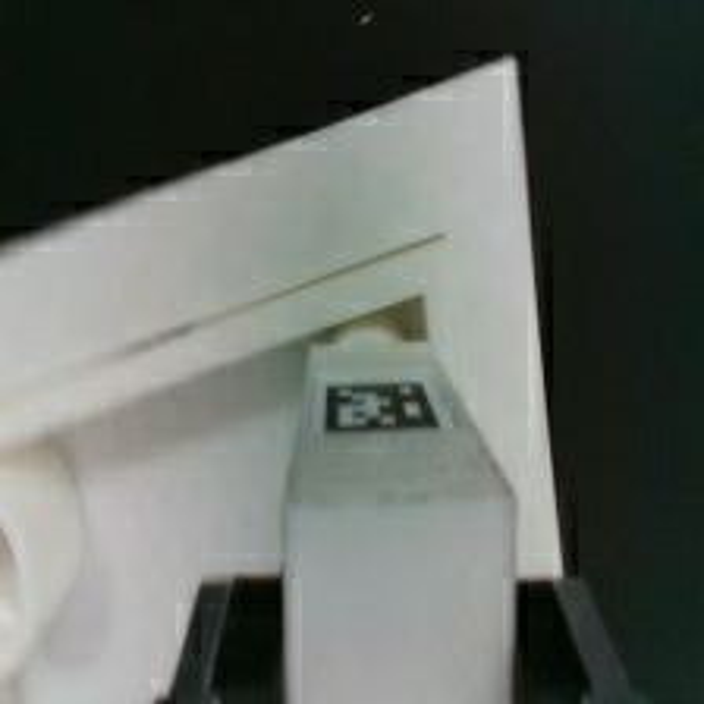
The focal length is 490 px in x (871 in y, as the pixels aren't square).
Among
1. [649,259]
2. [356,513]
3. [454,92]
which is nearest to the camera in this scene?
[356,513]

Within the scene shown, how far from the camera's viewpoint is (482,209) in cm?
12.3

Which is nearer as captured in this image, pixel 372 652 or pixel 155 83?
pixel 372 652

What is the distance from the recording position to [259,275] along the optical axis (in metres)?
0.13

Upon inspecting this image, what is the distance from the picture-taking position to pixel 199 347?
131 mm

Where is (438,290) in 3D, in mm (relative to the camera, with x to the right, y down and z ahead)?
(21, -8, 126)

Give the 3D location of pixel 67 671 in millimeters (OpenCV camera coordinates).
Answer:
(-99, 63, 170)

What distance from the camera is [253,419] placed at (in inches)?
6.23

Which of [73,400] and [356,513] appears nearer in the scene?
[356,513]

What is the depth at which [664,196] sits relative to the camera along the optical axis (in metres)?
0.15

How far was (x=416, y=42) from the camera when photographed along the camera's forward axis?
0.483 ft

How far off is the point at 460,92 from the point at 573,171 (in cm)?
4.8

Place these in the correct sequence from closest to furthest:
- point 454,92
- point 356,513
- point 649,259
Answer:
point 356,513
point 454,92
point 649,259

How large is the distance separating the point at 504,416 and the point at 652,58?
0.08 meters

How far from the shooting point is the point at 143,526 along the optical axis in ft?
0.54

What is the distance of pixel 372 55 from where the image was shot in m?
0.15

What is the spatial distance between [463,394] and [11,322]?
0.395 ft

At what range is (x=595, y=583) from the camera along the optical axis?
160mm

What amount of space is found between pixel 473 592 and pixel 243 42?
0.12m

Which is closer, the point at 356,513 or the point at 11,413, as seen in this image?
the point at 356,513

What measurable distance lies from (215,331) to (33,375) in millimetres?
50

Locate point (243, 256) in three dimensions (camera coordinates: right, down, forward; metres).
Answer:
(-0.029, -0.013, 0.128)

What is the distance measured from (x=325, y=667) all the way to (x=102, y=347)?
95mm
